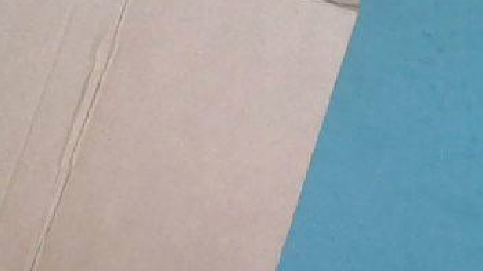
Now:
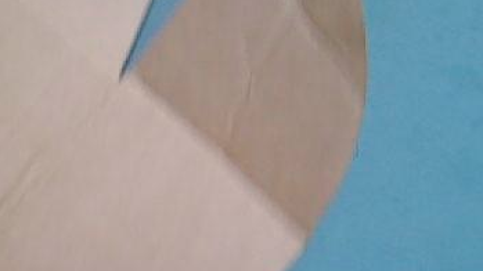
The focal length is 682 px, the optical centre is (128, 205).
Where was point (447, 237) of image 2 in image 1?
out of view
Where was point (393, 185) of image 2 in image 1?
out of view
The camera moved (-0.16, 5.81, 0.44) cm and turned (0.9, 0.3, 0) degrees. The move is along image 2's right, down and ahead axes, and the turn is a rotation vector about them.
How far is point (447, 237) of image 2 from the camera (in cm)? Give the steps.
In image 1: out of view, so can't triangulate
Depth ≈ 27.6 cm
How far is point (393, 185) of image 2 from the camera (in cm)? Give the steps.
In image 1: out of view, so can't triangulate
Depth ≈ 27.9 cm
